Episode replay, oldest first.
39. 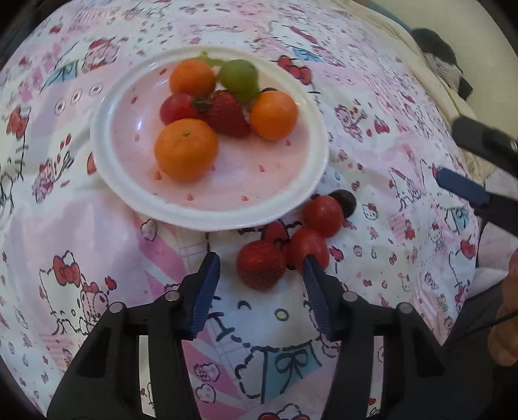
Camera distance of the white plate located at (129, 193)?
10 cm

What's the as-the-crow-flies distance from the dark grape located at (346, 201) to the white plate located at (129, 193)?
16 cm

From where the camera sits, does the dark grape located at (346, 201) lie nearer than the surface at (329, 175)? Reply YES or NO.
YES

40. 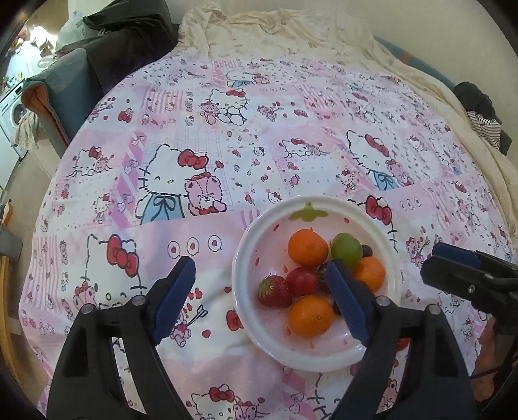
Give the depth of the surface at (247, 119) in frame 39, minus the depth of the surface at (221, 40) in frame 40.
-59 cm

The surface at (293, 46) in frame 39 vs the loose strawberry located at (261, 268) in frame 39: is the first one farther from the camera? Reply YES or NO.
YES

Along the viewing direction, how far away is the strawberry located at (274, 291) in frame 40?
17 cm

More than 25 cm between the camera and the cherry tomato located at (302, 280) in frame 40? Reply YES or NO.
NO

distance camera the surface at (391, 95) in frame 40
51 cm

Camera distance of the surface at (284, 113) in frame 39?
14 cm

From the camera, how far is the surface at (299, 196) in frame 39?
13 cm

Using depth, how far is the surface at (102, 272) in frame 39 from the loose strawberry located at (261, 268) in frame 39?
10 cm

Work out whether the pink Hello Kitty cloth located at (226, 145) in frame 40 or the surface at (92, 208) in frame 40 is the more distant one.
The pink Hello Kitty cloth located at (226, 145) in frame 40

